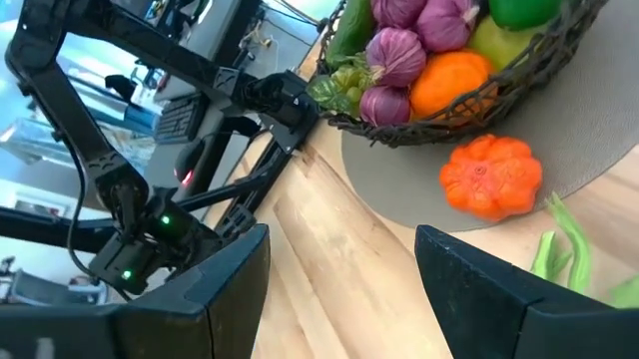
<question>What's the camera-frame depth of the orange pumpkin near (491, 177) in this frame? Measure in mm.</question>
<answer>268 millimeters.</answer>
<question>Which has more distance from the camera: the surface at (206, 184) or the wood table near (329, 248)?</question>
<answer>The surface at (206, 184).</answer>
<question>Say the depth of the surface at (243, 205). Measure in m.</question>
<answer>0.654 meters.</answer>
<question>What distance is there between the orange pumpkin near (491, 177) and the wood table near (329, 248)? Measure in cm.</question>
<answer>24.8 centimeters.</answer>
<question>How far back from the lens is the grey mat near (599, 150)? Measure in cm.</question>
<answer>26.5 centimeters.</answer>
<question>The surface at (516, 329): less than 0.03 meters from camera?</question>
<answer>Nope.</answer>
